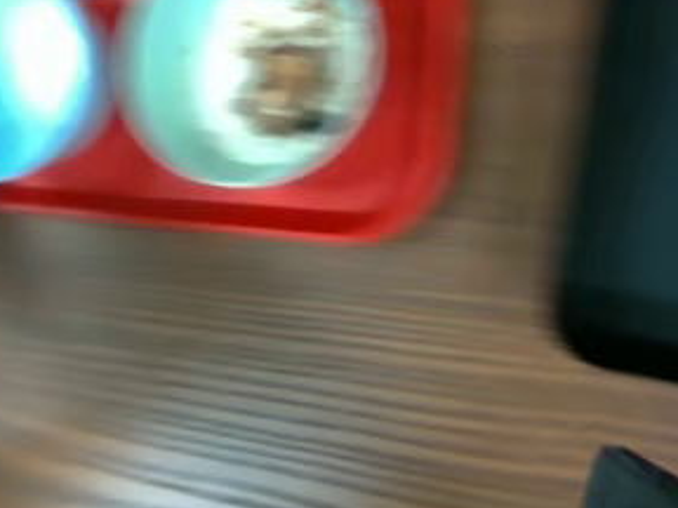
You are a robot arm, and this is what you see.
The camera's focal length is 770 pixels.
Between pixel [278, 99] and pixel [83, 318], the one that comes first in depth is pixel [278, 99].
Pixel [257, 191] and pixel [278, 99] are 5.3 cm apart.
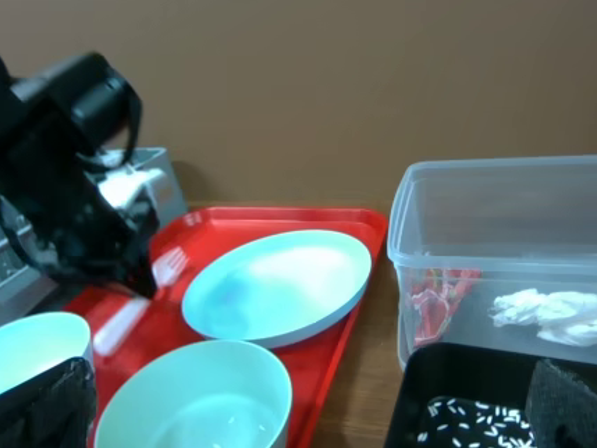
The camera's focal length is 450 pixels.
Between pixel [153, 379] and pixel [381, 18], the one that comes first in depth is pixel [153, 379].
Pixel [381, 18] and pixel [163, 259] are 38.4 cm apart.
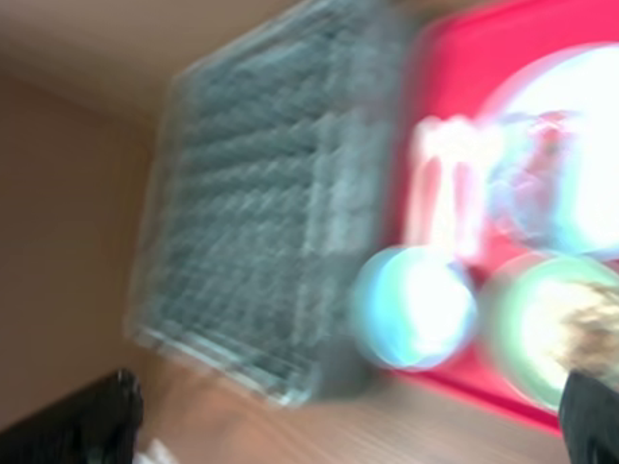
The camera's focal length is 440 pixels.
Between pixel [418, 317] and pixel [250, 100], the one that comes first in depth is pixel [418, 317].
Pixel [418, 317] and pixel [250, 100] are 45.2 cm apart.
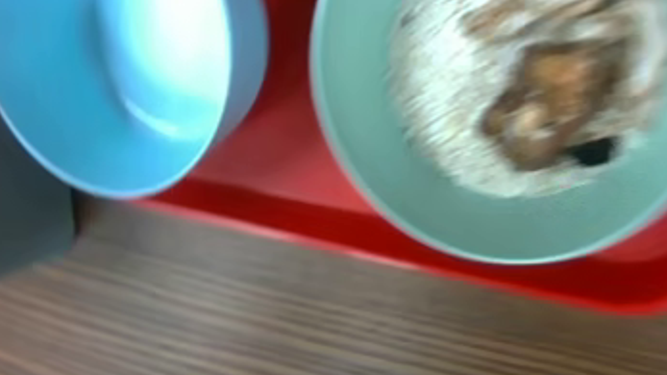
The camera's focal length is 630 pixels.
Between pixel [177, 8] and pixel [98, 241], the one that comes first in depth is pixel [177, 8].
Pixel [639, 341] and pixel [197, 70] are 21.1 cm apart.
